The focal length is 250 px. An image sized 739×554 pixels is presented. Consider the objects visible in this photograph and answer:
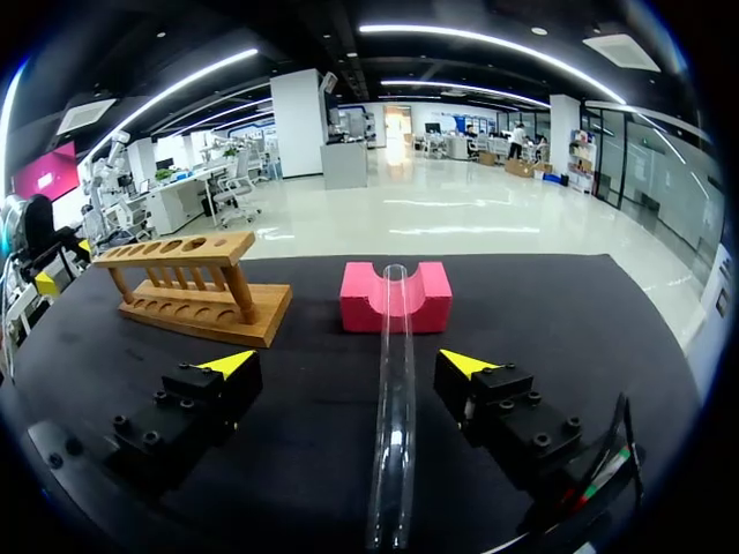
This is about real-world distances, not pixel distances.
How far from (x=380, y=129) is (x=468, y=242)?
4539mm

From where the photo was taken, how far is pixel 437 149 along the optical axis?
520.9 cm

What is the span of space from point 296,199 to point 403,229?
6.307ft

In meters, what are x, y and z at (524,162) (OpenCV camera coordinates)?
(3.817, -2.394, 4.106)

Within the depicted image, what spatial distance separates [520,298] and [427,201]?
3.06 metres

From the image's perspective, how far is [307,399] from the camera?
13.7 cm

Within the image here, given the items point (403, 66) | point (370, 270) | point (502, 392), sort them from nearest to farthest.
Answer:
point (502, 392), point (370, 270), point (403, 66)

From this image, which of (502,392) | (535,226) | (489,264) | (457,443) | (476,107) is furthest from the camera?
(476,107)

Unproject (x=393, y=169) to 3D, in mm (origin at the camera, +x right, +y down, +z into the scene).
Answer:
(758, -1959, 4480)

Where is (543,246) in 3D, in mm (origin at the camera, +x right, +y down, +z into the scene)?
(1878, -222, 1891)

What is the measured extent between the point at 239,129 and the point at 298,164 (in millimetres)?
2281

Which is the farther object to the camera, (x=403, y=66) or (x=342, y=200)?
(x=403, y=66)

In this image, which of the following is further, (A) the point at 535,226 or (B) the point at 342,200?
(B) the point at 342,200

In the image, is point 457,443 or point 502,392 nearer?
point 502,392

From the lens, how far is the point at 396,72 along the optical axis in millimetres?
4055

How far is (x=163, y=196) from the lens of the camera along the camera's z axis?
2654 mm

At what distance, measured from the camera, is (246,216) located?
2.88 meters

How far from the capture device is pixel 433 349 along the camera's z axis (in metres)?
0.17

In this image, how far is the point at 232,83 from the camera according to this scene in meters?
3.52

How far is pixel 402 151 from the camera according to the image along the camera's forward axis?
5.24 meters

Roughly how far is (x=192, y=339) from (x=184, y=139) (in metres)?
7.38

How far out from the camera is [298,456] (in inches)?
4.07

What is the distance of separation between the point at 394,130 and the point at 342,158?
8.909 ft
